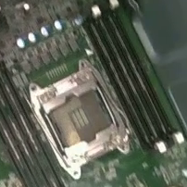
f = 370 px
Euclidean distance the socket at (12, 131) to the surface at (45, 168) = 4.9 centimeters.
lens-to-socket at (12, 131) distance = 35.0 centimeters.
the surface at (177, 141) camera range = 37.2 centimeters.
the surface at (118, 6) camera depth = 38.3 centimeters.
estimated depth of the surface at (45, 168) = 35.5 centimeters.
